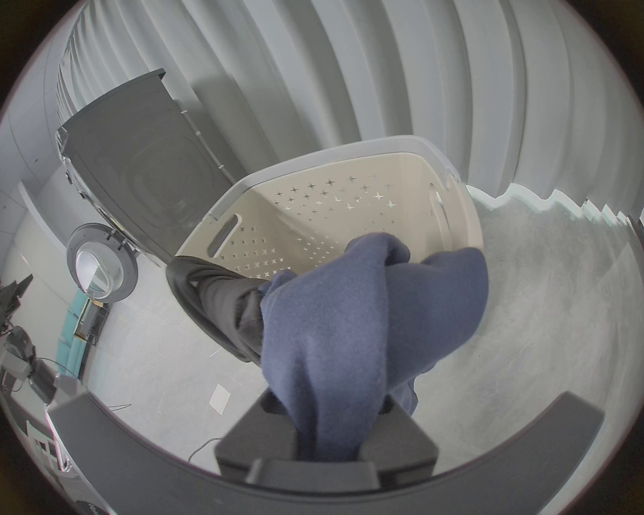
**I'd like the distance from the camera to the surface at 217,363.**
about 48.1 cm

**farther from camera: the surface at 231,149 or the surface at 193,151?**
the surface at 231,149

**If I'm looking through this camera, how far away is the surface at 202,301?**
about 18.0 cm

